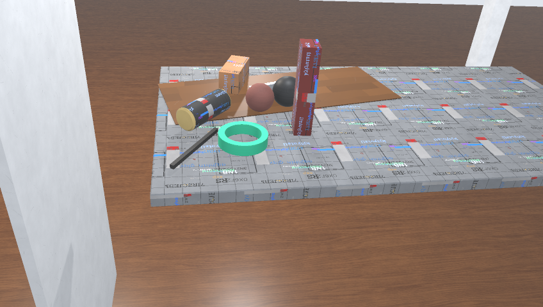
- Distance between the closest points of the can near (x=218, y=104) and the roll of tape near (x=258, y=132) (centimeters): 4.5
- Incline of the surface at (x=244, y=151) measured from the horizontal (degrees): 90
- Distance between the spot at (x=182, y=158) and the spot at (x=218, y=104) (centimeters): 18.6
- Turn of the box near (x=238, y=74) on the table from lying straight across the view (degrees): 80
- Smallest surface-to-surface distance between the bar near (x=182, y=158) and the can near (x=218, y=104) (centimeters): 2.3
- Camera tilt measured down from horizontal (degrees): 32
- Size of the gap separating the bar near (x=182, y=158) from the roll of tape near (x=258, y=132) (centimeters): 1.6
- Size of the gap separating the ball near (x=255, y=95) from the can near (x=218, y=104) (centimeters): 3.6
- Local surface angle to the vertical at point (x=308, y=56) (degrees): 0
